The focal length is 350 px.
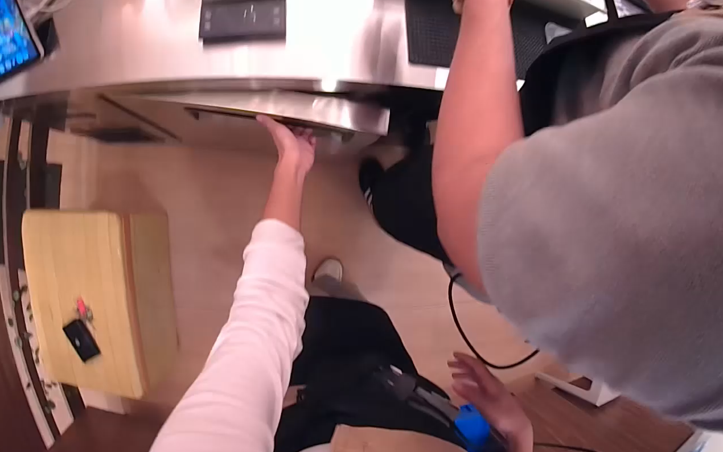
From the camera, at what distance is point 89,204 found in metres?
1.065

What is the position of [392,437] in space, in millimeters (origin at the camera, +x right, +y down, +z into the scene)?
(28, 176, 252)

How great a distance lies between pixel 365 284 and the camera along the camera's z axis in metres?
1.262

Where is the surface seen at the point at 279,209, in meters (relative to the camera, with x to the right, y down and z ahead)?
(-0.107, -0.021, 0.451)

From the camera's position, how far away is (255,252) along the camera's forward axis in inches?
14.90

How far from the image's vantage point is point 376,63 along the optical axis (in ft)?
2.186

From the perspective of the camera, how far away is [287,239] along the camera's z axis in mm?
405

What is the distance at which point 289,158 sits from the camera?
51.0 centimetres

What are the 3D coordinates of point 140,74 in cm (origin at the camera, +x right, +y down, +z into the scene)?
(-77.1, -51.5, 96.2)

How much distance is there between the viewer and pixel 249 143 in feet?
3.422

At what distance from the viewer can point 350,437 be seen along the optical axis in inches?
9.82

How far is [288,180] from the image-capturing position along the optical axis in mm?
489
